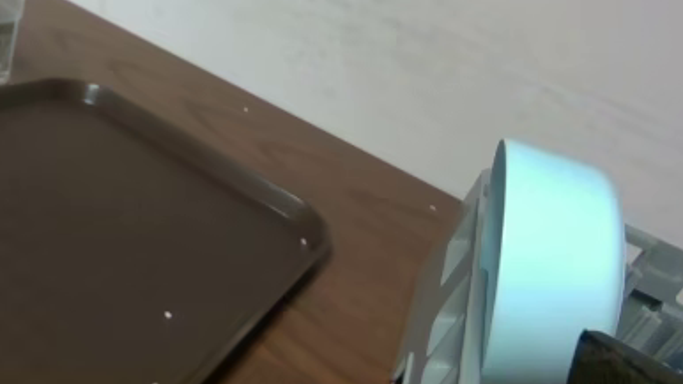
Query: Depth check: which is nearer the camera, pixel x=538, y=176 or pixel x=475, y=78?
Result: It looks like pixel x=538, y=176 is nearer.
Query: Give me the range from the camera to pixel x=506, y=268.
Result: Roughly 231 mm from the viewpoint.
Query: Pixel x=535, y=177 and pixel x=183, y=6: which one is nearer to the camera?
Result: Pixel x=535, y=177 sits closer.
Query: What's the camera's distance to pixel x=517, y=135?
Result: It's roughly 597 mm from the lens.
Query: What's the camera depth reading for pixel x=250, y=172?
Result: Pixel x=250, y=172 sits about 492 mm away.
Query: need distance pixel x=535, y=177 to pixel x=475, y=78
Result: Best guess: 361 mm.
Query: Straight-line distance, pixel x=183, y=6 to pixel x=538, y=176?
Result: 549 mm or so.
